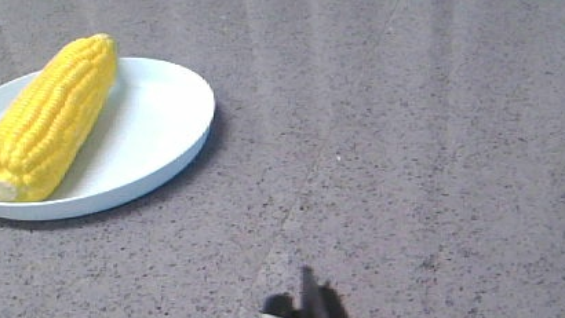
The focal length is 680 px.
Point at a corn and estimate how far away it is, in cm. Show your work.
Location: (25, 154)
Edges: (21, 94), (82, 142)
Size in pixels = sqrt((82 - 21)^2 + (142 - 94)^2) = 78 px
Real size: about 4.9 cm
Distance = focal length * real size / size in pixels = 680 * 4.9 / 78 = 42.7 cm
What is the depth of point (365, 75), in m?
0.53
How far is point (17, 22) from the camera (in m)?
0.67
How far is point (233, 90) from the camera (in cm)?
52.3
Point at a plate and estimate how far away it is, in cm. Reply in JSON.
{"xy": [150, 130], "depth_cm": 47.5}
